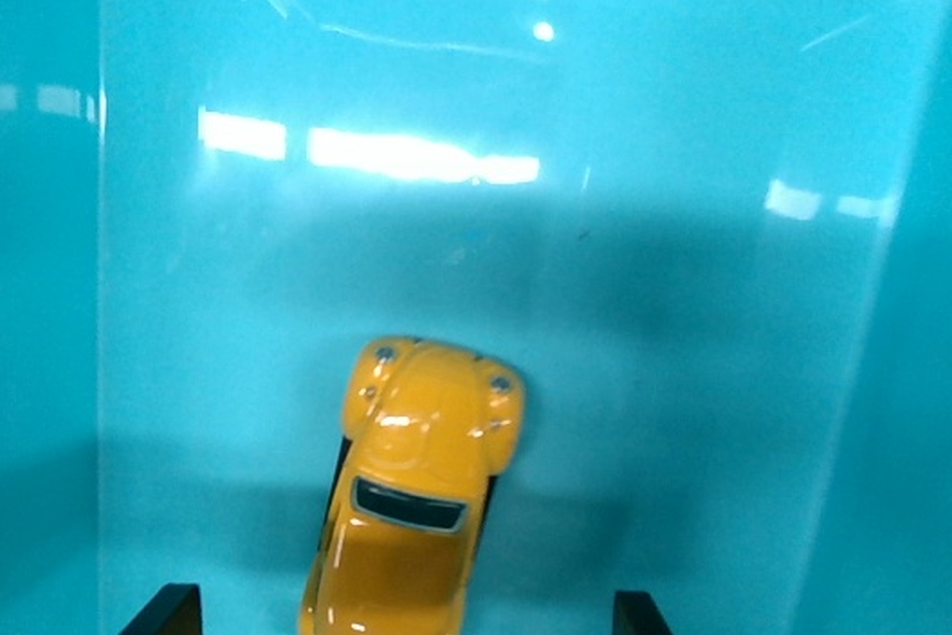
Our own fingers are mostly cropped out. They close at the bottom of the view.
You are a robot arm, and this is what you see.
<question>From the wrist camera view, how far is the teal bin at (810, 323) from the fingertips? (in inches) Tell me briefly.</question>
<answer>I estimate 5 inches.</answer>
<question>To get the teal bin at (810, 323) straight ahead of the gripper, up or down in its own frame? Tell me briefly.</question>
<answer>It's up in the gripper's frame.</answer>
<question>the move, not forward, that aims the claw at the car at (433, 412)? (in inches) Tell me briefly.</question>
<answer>Roughly 0 inches right and 2 inches up.</answer>
